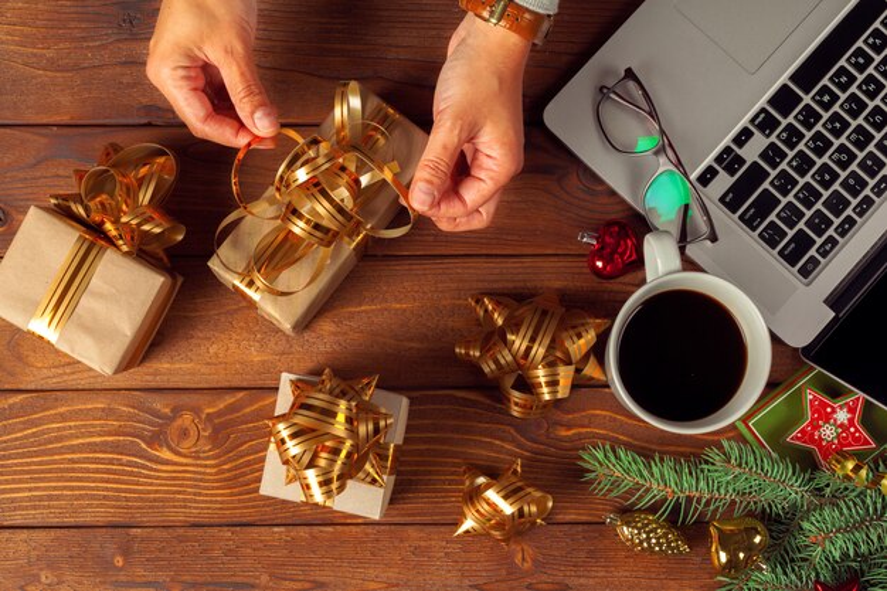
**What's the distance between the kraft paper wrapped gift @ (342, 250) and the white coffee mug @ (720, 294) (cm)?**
approx. 24.9 cm

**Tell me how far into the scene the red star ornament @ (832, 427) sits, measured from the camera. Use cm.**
approx. 83.9 cm

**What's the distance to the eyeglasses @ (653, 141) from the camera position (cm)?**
approx. 81.4 cm

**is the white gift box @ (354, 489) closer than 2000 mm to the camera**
yes

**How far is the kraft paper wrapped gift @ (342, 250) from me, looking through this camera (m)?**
approx. 0.798 m

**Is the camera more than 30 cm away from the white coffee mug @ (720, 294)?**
yes

